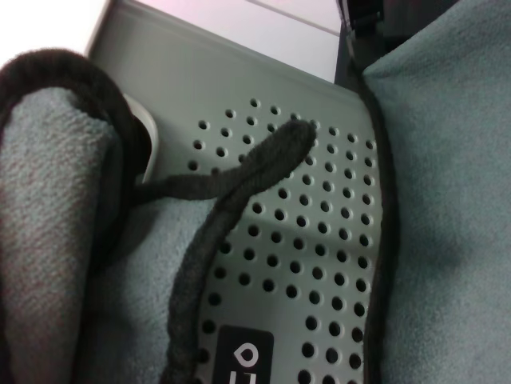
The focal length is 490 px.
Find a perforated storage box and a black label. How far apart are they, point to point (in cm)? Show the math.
Perforated storage box: pixel (291, 274), depth ≈ 18.2 cm
Black label: pixel (243, 348), depth ≈ 16.5 cm
Difference in the image plane ≈ 2.8 cm
Depth difference = 18.2 - 16.5 = 1.7 cm
Total distance = √(difference in the image plane² + depth difference²) = √(2.8² + 1.7²) = 3.3 cm
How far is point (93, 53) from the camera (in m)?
0.188
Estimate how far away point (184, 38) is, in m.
0.206
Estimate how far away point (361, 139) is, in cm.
21.8
